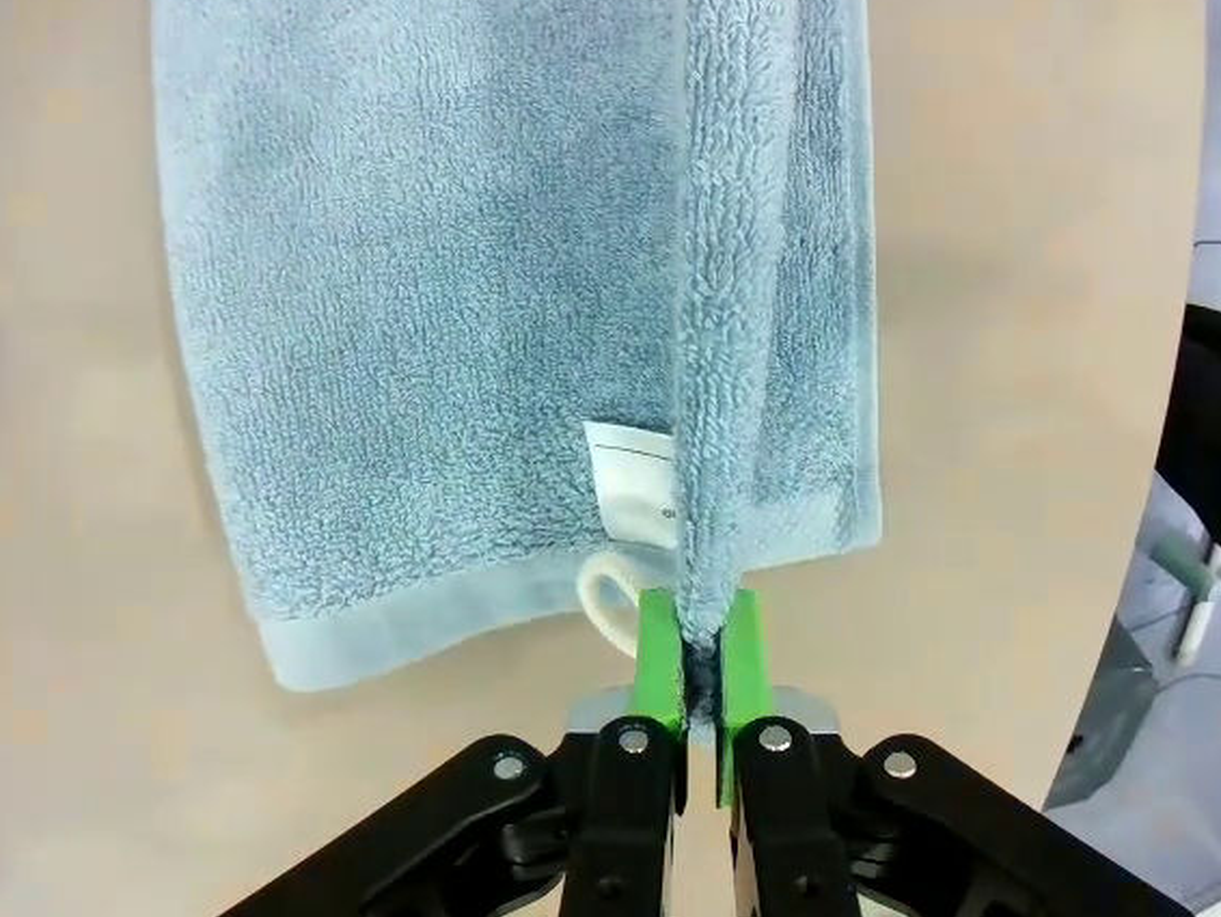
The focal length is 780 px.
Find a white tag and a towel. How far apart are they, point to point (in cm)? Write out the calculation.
White tag: at (633, 460), depth ≈ 17.9 cm
Towel: at (518, 180), depth ≈ 15.9 cm
Difference across the image ≈ 6.5 cm
Depth difference = 17.9 − 15.9 = 2.0 cm
Total distance = √(difference across the image² + depth difference²) = √(6.5² + 2.0²) = 6.8 cm
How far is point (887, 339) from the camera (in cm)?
18.8
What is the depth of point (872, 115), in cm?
16.7
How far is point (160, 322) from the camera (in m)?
0.156
